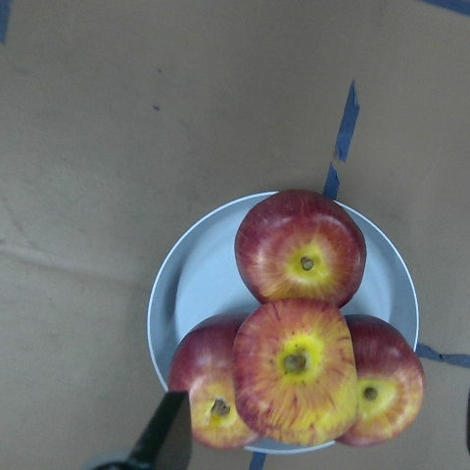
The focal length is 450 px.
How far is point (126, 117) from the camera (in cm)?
30.2
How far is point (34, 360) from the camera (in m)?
0.318
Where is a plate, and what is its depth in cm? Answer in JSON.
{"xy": [198, 284], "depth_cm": 31.2}
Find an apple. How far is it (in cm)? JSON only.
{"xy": [301, 247], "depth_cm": 24.7}
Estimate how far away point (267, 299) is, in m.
0.254
